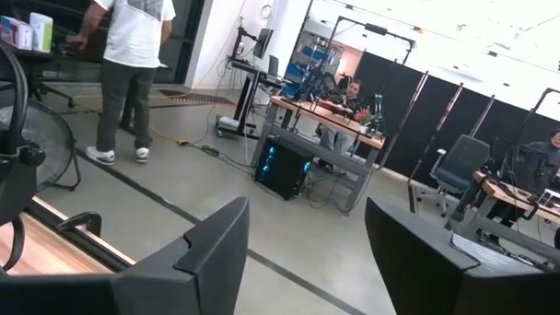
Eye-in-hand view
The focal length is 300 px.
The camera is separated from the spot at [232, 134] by 4.5 metres.
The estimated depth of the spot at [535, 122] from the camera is 3.8 metres.
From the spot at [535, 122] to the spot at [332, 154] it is 2.8 metres.
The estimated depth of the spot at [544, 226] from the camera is 3.0 metres.
